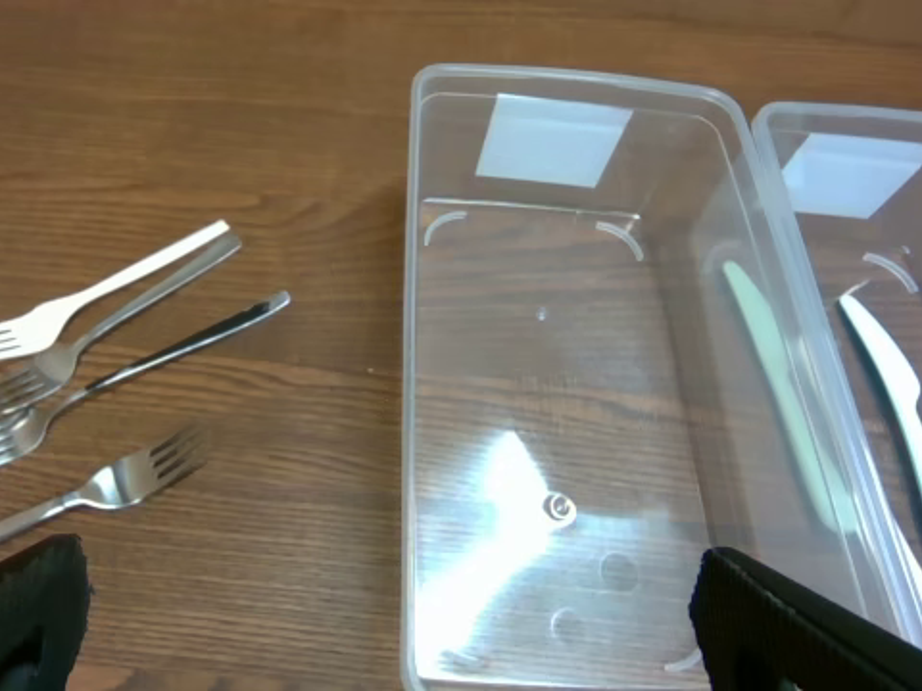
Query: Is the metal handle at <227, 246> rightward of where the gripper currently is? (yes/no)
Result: No
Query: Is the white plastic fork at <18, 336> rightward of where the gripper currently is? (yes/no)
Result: No
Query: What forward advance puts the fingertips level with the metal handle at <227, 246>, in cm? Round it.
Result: 31 cm
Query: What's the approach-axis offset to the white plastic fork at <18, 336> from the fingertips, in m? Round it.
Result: 0.24 m
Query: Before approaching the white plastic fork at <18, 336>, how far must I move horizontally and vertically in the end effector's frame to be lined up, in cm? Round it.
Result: 21 cm to the left / 7 cm down
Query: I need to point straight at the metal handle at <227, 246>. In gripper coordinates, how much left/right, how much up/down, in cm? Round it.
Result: 10 cm to the left / 4 cm down
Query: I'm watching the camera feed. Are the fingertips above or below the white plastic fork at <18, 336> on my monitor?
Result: Below
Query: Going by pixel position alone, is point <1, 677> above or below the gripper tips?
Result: Below
